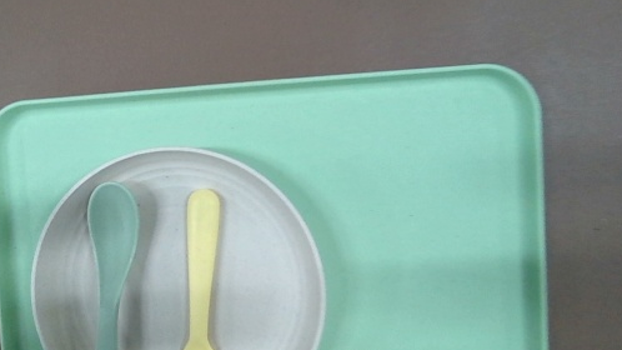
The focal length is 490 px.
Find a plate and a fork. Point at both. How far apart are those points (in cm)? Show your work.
Plate: at (252, 265), depth ≈ 33.4 cm
Fork: at (200, 303), depth ≈ 33.2 cm
Gap in the image plane ≈ 4.4 cm
Depth gap = 33.4 - 33.2 = 0.2 cm
Total distance = sqrt(gap in the image plane^2 + depth gap^2) = sqrt(4.4^2 + 0.2^2) = 4.4 cm
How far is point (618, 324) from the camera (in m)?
0.318
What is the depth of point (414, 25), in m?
0.320
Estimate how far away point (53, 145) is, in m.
0.348
